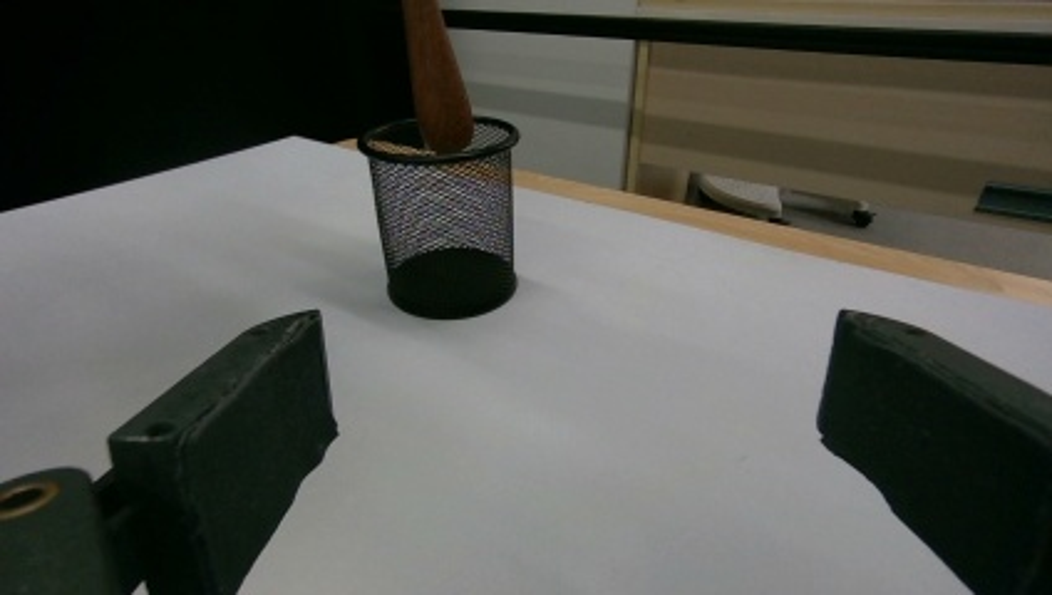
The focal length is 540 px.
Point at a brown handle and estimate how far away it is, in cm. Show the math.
Location: (440, 92)
Endpoints: (413, 80), (458, 68)
Span in pixels = sqrt((458 - 413)**2 + (80 - 68)**2) = 47 px
Physical span ~ 2.5 cm
Distance = focal length * physical span / span in pixels = 540 * 2.5 / 47 = 28.7 cm
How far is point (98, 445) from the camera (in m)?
0.23
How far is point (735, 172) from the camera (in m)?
1.42
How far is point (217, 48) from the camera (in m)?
1.02
